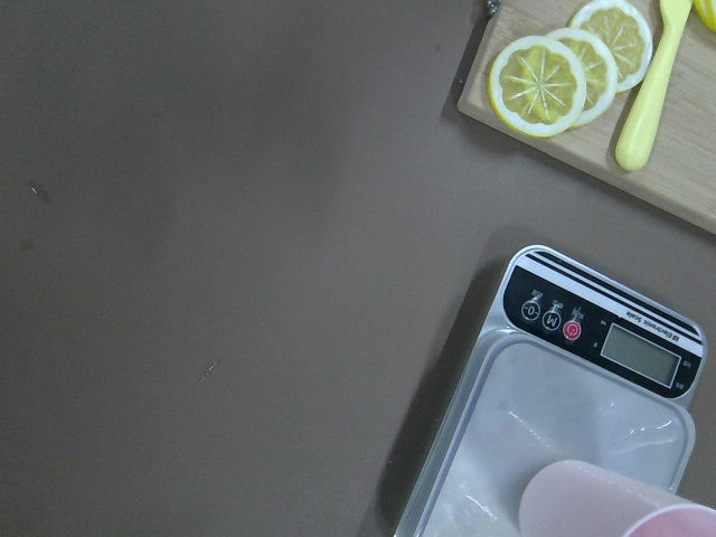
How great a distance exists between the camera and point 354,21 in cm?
30.3

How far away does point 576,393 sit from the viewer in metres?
0.290

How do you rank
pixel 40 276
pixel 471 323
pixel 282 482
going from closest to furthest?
pixel 40 276 → pixel 282 482 → pixel 471 323

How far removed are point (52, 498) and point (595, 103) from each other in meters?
0.374

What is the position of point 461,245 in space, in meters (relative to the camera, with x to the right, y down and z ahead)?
(0.063, -0.016, 0.316)

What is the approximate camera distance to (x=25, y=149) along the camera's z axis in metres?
0.270

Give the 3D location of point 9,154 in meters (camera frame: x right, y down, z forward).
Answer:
(-0.181, -0.061, 0.269)

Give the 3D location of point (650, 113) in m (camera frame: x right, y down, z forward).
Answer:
(0.177, -0.096, 0.314)

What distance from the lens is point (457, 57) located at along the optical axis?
0.315 metres

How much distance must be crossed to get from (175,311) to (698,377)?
1.048 feet

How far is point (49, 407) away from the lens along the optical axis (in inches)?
10.74

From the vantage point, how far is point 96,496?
27.7cm

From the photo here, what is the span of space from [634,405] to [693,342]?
66 mm

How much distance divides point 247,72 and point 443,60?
0.382ft

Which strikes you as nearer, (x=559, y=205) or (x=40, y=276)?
(x=40, y=276)

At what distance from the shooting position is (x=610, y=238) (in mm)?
336

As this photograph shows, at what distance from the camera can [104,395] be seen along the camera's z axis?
27.8 centimetres

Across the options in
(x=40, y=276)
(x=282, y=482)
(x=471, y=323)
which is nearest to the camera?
(x=40, y=276)

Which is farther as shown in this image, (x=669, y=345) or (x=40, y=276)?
(x=669, y=345)

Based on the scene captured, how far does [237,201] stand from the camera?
29.1 cm

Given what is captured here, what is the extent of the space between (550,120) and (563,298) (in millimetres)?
104

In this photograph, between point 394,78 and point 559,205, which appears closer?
point 394,78

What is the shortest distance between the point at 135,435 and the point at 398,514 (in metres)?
0.157
